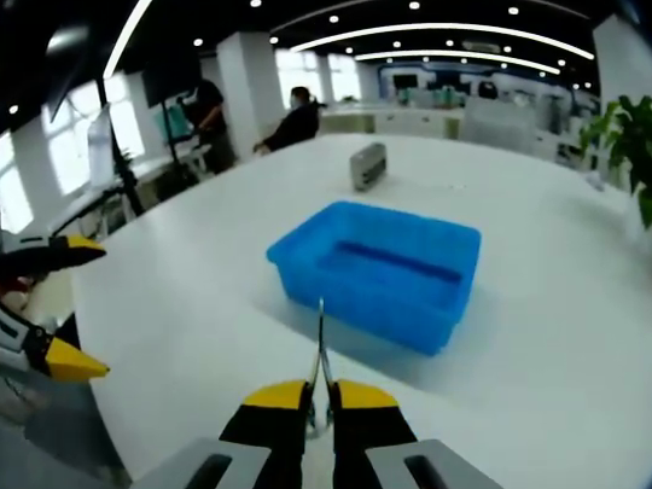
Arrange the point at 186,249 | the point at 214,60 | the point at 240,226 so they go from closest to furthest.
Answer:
the point at 186,249, the point at 240,226, the point at 214,60

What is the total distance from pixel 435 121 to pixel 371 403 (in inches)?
101.06

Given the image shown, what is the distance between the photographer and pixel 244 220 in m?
0.425

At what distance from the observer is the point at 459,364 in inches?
6.34

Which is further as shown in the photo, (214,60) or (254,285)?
(214,60)

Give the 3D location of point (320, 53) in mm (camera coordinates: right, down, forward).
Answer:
(-85, -4268, 4583)

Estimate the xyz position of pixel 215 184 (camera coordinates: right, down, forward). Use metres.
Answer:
(-0.313, -0.175, 0.673)

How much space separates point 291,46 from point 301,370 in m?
5.607

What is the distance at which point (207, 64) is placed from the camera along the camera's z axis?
330.0 centimetres

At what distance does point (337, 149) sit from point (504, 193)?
56.3 cm

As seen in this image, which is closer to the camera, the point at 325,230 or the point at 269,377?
the point at 269,377

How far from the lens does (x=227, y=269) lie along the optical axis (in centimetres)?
30.4

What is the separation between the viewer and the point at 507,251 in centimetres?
26.4

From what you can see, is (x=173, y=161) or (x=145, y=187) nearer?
(x=173, y=161)

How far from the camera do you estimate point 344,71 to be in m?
5.071

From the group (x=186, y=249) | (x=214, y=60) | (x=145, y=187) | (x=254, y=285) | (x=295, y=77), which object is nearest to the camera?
(x=254, y=285)

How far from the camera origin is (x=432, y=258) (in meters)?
0.250

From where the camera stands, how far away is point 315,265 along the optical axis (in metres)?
0.283

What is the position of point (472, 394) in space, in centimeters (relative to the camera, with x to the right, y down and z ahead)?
(10.5, 10.4, 13.7)

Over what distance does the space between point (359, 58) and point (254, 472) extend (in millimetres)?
6703

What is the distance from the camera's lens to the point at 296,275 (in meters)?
0.216

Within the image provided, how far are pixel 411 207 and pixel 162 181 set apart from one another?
276.8cm

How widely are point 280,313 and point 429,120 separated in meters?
2.479
